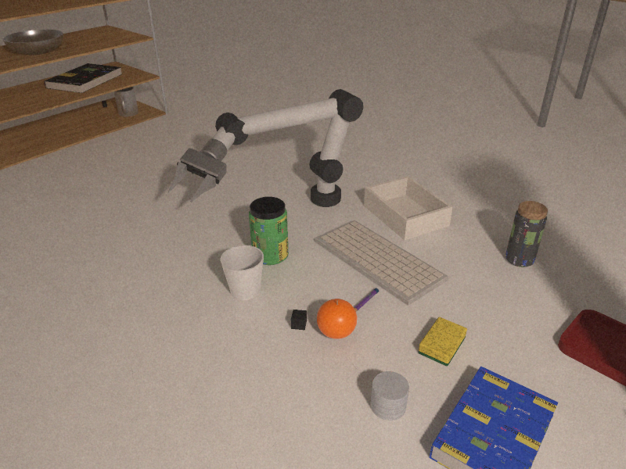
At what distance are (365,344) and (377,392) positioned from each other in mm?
163

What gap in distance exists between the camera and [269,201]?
117.8 centimetres

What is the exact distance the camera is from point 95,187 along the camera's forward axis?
1525 mm

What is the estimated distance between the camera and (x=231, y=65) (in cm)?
252.1

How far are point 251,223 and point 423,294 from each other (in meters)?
0.401

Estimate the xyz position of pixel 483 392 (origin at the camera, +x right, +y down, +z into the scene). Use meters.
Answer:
(0.280, 0.259, 0.868)

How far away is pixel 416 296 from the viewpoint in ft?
3.608

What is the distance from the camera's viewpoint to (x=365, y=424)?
0.856 m

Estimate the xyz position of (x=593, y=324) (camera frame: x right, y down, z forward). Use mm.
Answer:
(552, 178, 1041)

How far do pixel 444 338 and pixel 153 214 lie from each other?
0.823 meters

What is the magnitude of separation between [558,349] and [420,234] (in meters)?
0.430

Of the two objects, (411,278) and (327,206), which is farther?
(327,206)

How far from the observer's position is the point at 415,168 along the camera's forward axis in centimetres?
161.3

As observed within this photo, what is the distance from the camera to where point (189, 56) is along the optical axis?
264.7 cm

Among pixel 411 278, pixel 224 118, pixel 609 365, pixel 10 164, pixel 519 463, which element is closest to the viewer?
pixel 519 463

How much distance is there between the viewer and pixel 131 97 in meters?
1.935

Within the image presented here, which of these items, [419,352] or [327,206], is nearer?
[419,352]
